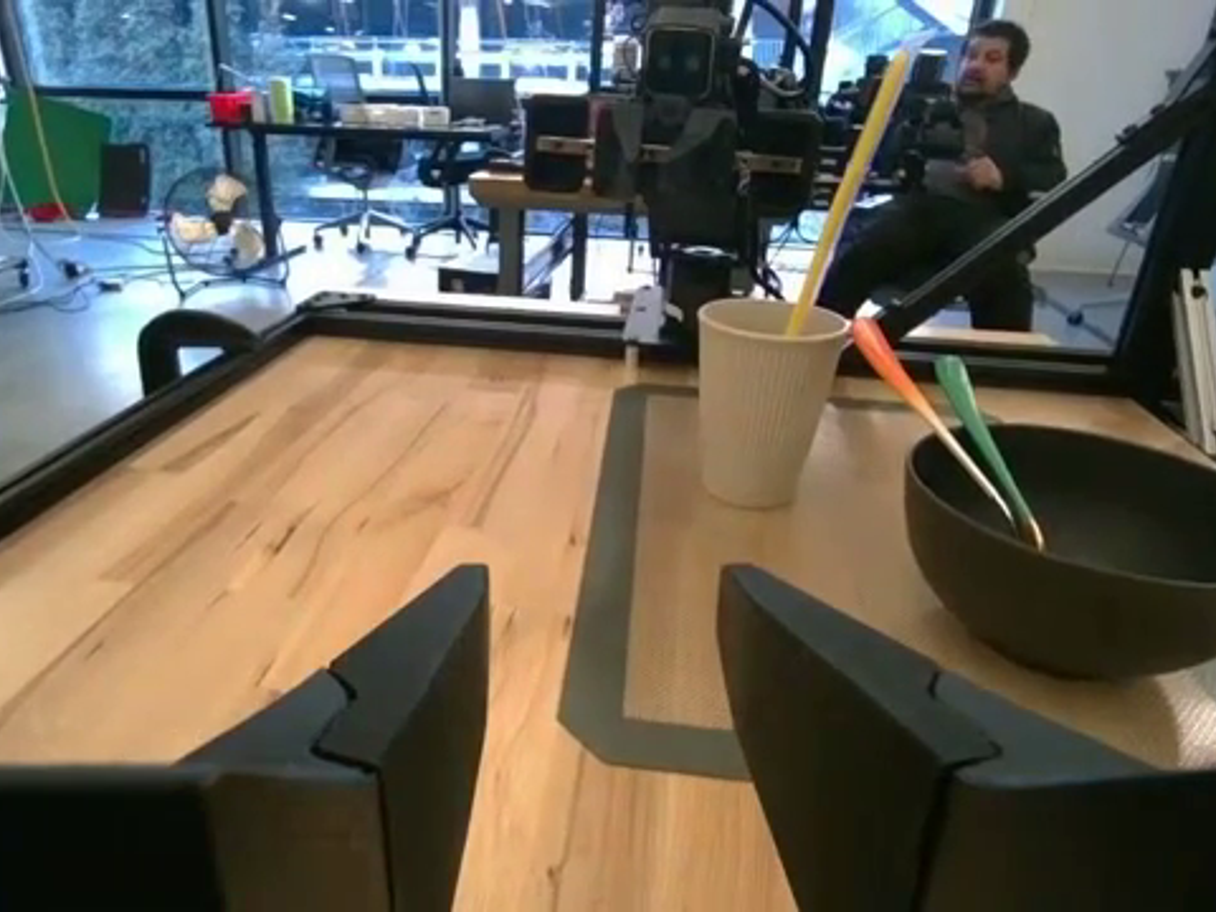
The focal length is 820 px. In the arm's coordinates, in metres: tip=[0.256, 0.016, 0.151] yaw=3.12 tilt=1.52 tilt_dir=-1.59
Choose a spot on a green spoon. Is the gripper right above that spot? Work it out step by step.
Green spoon: pixel (979, 431)
Going straight down, the gripper lands: below the image
Gap right in the image: about 0.206 m
Gap up in the image: about 0.284 m
Image right, in the arm's axes = (cos(yaw), sin(yaw)) = (cos(3.12), sin(3.12)) = (-1.000, 0.022)
Image up, in the arm's axes = (-sin(yaw), cos(yaw)) = (-0.022, -1.000)
Move = gap right * image right + gap up * image up = 0.206 * (-1.000, 0.022) + 0.284 * (-0.022, -1.000) = (-0.212, -0.279) m
Goal = tip + move = (0.256, 0.016) + (-0.212, -0.279) = (0.044, -0.263) m
Length of the move = sqrt((-0.212)^2 + (-0.279)^2) = 0.350 m
Lined up (within 0.02 m)? 0.350 >= 0.02, so no
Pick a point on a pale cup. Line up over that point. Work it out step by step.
Pale cup: pixel (763, 409)
Going straight down, the gripper lands: below the image
Gap right in the image: about 0.114 m
Gap up in the image: about 0.337 m
Image right, in the arm's axes = (cos(yaw), sin(yaw)) = (cos(3.12), sin(3.12)) = (-1.000, 0.022)
Image up, in the arm's axes = (-sin(yaw), cos(yaw)) = (-0.022, -1.000)
Move = gap right * image right + gap up * image up = 0.114 * (-1.000, 0.022) + 0.337 * (-0.022, -1.000) = (-0.121, -0.334) m
Goal = tip + move = (0.256, 0.016) + (-0.121, -0.334) = (0.135, -0.318) m
Length of the move = sqrt((-0.121)^2 + (-0.334)^2) = 0.355 m
Lined up already (within 0.02 m)? 0.355 >= 0.02, so no
